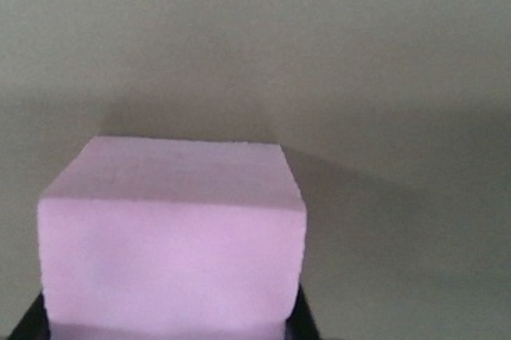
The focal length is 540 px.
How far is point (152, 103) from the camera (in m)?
0.18
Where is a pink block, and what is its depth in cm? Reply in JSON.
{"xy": [171, 240], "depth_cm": 12.8}
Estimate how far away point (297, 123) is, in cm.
17.6
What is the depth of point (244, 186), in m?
0.14
